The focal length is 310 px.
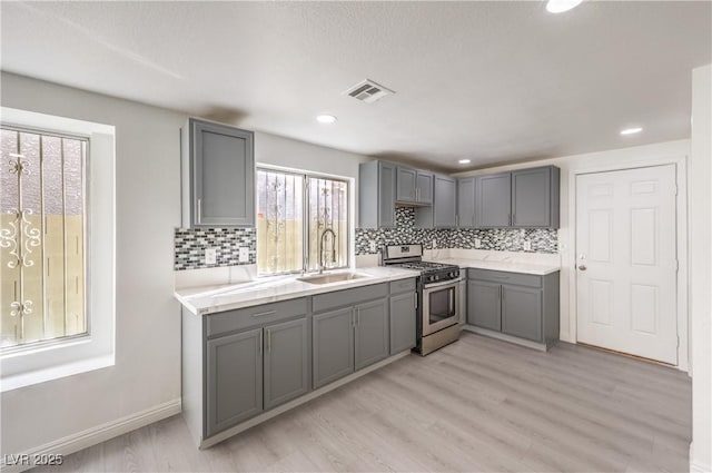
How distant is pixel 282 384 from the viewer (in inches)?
87.8

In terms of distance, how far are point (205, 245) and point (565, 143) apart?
357 centimetres

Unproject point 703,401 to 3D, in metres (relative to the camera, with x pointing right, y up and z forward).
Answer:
(1.89, -0.90, 1.67)

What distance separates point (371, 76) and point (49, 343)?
2656 mm

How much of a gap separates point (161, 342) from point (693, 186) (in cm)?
350

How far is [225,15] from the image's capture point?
49.4 inches

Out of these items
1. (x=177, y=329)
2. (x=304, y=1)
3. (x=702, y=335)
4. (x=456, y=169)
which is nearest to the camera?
(x=304, y=1)

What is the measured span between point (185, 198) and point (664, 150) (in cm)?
447

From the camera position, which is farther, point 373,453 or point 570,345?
point 570,345

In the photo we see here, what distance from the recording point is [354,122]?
2.54 metres

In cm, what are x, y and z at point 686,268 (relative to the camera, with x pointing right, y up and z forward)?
(319, -31, 295)

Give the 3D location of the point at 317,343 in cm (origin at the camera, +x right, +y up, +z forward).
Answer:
(-31, -85, 245)

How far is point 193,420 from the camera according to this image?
204 cm

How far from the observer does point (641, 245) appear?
10.5ft

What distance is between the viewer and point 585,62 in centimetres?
162

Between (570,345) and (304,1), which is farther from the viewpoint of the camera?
(570,345)

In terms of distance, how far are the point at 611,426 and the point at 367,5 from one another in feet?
9.67

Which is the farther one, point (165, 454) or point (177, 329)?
point (177, 329)

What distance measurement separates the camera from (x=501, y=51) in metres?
1.52

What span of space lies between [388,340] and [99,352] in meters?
2.31

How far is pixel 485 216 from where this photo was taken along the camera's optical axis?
4.14 metres

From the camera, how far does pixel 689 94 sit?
1982mm

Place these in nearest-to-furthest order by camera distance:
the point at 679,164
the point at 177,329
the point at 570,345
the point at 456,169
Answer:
the point at 177,329
the point at 679,164
the point at 570,345
the point at 456,169
